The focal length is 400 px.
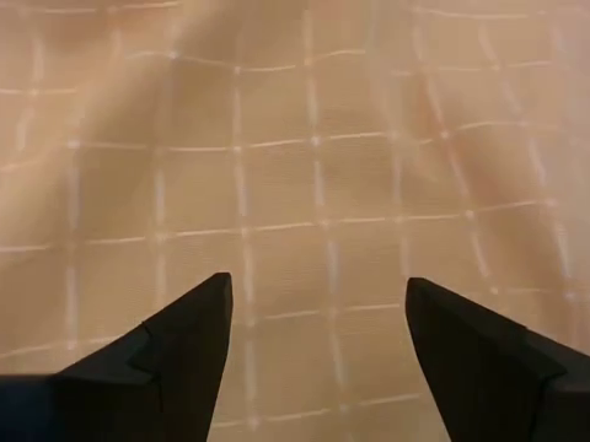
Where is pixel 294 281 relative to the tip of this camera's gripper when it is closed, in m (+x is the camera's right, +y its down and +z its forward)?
(-0.007, 0.003, 0.036)

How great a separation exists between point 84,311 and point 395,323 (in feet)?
0.360

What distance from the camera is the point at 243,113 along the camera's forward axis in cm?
16.0

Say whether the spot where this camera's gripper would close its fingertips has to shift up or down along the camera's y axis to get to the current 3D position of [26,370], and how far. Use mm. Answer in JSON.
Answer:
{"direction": "down", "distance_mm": 29}

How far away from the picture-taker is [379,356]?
0.143m

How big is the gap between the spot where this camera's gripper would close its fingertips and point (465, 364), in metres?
0.042

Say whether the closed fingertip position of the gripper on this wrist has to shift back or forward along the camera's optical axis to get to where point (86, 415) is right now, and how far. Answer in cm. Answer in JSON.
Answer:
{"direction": "back", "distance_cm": 7.1}

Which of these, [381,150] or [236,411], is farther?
[381,150]

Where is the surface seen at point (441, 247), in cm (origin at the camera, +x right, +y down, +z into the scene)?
(5.8, 1.1, 15.9)

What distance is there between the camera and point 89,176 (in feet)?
0.472

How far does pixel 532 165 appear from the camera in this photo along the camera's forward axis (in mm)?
176

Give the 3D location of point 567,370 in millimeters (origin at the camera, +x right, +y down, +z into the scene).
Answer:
(42, 23, 61)

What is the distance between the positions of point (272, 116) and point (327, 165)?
1.20 inches

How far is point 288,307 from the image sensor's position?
142 mm

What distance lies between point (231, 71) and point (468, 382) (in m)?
0.141

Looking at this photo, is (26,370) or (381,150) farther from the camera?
(381,150)

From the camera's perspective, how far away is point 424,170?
167 mm

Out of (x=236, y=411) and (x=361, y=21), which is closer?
(x=236, y=411)

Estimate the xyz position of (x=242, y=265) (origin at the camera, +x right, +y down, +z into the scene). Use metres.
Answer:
(-0.019, 0.016, 0.144)

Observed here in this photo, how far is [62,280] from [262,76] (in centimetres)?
11.0

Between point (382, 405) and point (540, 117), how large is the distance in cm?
14.5

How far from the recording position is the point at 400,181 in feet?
0.536

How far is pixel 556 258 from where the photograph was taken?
0.543 ft

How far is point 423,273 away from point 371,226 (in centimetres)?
2.7

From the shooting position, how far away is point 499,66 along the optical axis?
18.7 centimetres
